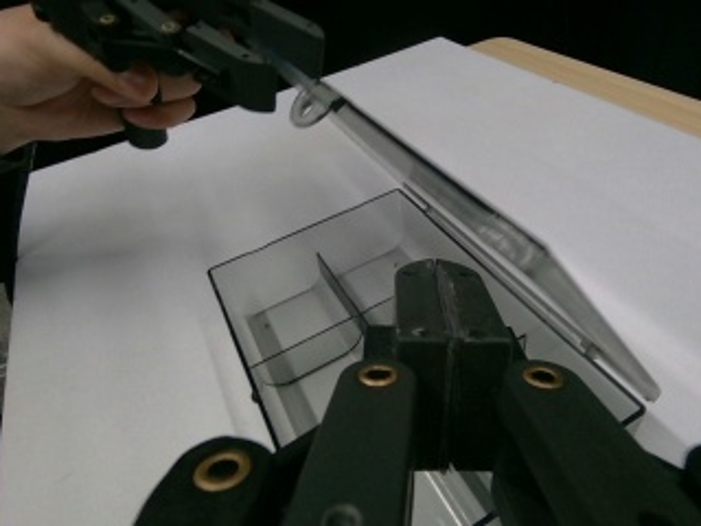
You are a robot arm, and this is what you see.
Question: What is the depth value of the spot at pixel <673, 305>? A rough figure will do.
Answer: 0.24 meters

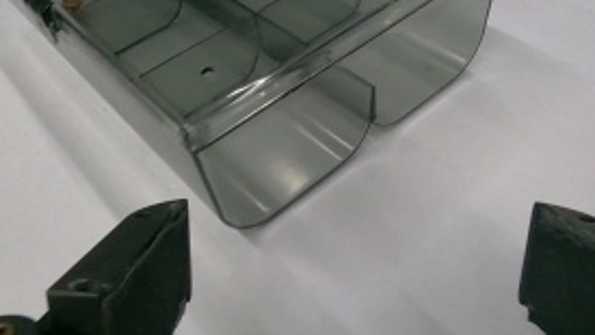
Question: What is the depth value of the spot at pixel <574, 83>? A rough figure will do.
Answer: 0.18 meters

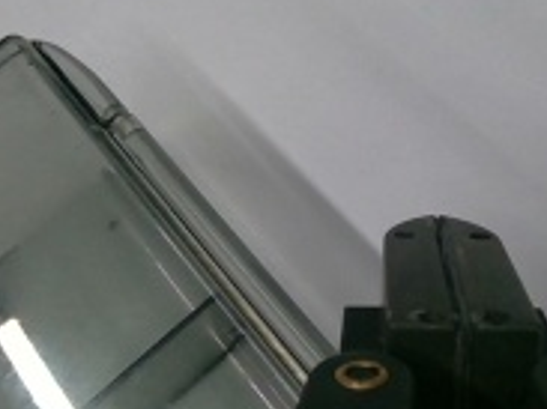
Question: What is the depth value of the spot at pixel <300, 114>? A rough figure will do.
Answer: 0.17 meters

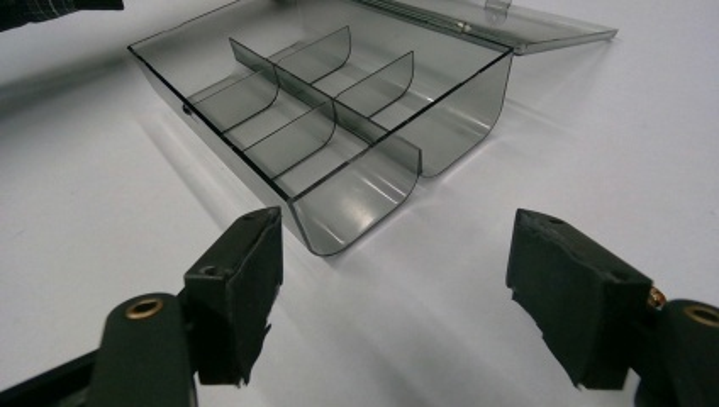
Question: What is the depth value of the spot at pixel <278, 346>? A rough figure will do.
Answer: 0.14 meters

